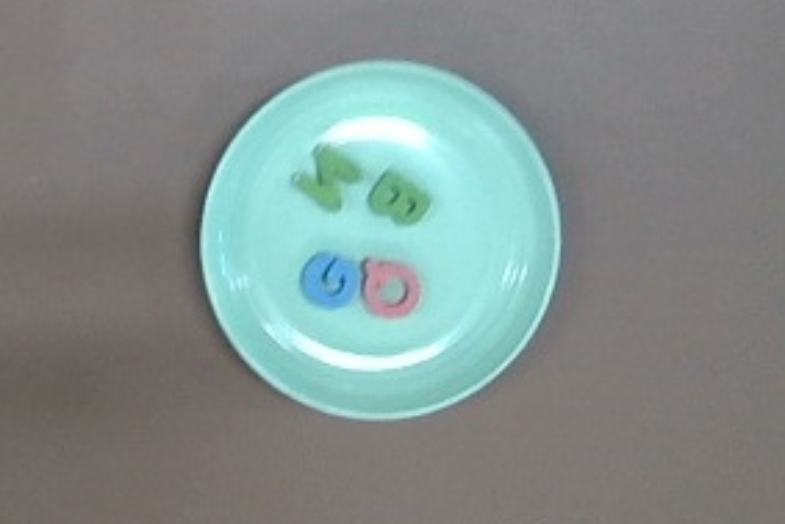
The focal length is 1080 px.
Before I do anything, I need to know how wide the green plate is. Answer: 7.8 inches
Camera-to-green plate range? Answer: 23.9 inches
